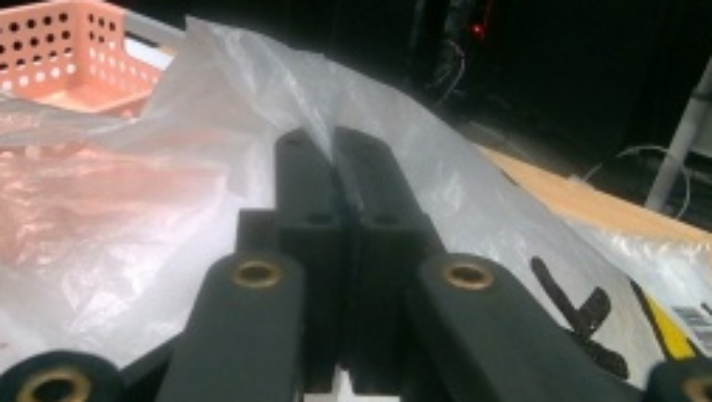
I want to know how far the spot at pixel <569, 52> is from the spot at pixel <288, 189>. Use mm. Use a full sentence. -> The vector from the spot at pixel <569, 52> to the spot at pixel <288, 189> has a length of 1844 mm.
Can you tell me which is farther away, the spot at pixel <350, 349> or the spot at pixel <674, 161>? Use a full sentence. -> Of the two, the spot at pixel <350, 349> and the spot at pixel <674, 161>, the farther is the spot at pixel <674, 161>.
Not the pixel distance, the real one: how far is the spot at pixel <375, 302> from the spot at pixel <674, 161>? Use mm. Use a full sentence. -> The actual distance between the spot at pixel <375, 302> and the spot at pixel <674, 161> is close to 1651 mm.
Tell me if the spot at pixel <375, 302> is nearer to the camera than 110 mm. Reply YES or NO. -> YES
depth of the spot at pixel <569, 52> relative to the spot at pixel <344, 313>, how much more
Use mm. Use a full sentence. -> From the camera, the spot at pixel <569, 52> is more distant than the spot at pixel <344, 313> by 1696 mm.
